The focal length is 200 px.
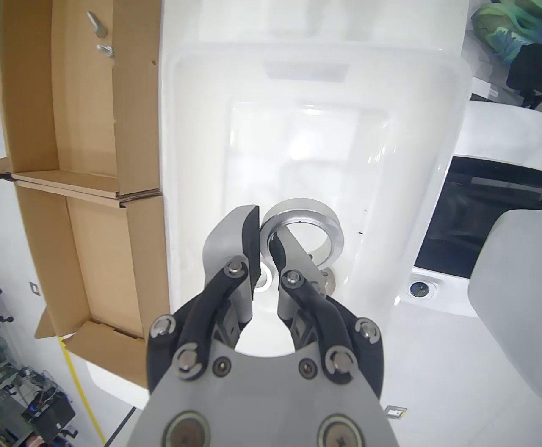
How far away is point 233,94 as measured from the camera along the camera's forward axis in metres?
0.224

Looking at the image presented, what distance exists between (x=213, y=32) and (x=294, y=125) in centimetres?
13.6

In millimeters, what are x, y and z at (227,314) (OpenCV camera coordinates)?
(-15, 37, 83)

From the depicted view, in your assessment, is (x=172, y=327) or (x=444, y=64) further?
(x=444, y=64)

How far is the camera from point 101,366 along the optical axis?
33.6 cm

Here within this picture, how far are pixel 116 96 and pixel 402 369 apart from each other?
1.342 meters

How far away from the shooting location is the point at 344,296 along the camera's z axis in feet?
0.856

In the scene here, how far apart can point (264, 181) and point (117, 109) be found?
0.169 meters

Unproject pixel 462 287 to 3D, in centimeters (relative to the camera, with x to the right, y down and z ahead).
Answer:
(55.1, 16.9, 52.6)

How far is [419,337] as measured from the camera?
2.741 feet

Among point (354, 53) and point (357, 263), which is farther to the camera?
point (357, 263)

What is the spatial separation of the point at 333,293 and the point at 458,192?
51.8 centimetres

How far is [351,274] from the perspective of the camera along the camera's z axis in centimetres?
25.0

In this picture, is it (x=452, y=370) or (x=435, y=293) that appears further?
(x=452, y=370)

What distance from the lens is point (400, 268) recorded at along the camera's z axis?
0.233 metres

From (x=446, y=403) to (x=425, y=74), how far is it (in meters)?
1.507

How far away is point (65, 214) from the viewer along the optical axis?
0.336 meters

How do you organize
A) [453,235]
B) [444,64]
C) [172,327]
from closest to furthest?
[172,327] < [444,64] < [453,235]

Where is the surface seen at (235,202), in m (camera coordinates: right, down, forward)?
(-0.036, -0.030, 0.260)

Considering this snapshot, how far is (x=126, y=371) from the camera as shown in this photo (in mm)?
332

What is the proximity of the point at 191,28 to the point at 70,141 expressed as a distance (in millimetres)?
249

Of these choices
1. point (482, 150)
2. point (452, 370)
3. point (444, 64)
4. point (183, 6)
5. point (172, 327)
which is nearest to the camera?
point (172, 327)

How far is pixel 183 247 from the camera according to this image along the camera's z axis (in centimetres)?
30.1
